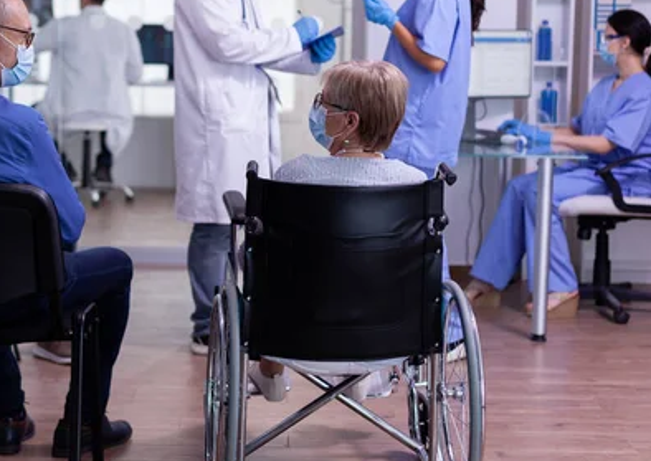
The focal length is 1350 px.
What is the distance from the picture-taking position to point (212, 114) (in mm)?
4477

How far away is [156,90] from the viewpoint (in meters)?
6.50

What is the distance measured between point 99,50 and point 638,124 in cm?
251

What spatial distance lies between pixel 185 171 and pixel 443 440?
65.5 inches

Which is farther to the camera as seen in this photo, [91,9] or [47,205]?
[91,9]

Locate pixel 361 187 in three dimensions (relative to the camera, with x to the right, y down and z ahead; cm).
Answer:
(7, -9, 284)

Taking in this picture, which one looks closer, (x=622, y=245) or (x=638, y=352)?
(x=638, y=352)

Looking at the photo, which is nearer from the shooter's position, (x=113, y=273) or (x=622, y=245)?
(x=113, y=273)

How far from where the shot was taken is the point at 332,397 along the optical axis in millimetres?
3100

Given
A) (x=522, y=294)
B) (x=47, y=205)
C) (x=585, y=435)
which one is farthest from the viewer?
(x=522, y=294)

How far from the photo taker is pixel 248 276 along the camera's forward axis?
2.92 m

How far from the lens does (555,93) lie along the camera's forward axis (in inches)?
247

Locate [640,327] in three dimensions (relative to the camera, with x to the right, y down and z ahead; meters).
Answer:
(1.22, 0.38, 5.32)

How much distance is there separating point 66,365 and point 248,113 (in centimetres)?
103

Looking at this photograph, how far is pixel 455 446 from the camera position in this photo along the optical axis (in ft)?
11.9

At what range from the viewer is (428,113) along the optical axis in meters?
4.36

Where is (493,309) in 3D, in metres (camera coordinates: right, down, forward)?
(0.69, 0.33, 5.60)

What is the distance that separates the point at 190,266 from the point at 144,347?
0.34 m

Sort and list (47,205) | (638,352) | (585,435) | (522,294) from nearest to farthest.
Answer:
(47,205), (585,435), (638,352), (522,294)

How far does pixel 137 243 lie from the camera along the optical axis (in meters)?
6.49

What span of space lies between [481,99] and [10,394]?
296 centimetres

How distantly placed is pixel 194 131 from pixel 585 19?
251 cm

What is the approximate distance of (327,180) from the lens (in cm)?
302
